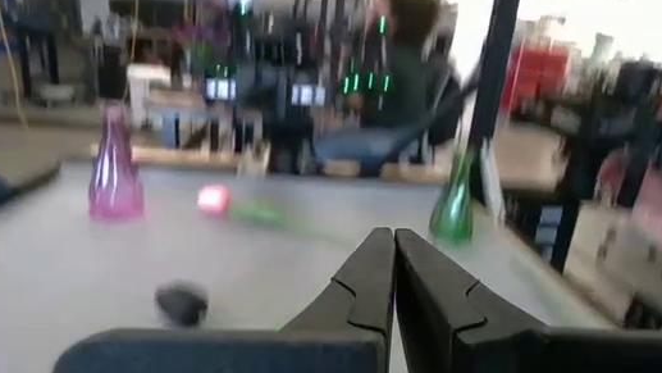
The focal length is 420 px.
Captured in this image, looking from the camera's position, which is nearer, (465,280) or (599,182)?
(465,280)

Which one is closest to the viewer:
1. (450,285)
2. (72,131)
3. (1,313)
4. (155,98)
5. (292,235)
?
(450,285)

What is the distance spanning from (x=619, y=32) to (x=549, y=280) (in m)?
4.01

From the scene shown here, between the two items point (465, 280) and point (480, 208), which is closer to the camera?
point (465, 280)

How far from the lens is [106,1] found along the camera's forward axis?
4.49m

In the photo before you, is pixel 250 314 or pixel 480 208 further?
pixel 480 208

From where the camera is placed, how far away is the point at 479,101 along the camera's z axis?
29.03 inches

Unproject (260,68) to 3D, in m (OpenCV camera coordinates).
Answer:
(-0.094, -0.158, 0.561)

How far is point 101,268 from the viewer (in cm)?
46.1

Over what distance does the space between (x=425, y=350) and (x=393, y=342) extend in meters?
0.33

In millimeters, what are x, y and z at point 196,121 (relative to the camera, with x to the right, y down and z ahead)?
(-555, -272, 1756)

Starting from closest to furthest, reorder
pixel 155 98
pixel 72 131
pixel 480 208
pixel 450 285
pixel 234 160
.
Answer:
pixel 450 285
pixel 480 208
pixel 234 160
pixel 155 98
pixel 72 131

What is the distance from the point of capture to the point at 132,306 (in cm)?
40.3

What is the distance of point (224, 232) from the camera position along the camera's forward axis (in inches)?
22.24

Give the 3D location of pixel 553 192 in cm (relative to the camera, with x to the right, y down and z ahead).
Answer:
(45.6, 1.3, 81.9)

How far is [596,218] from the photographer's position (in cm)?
319.7

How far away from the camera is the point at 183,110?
1744 millimetres

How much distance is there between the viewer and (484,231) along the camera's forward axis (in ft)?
2.10

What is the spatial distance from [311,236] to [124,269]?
0.739 feet

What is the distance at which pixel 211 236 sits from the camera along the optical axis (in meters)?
0.55

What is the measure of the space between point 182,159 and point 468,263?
572 mm

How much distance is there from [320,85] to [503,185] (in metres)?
0.47

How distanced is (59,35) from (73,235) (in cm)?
519.9
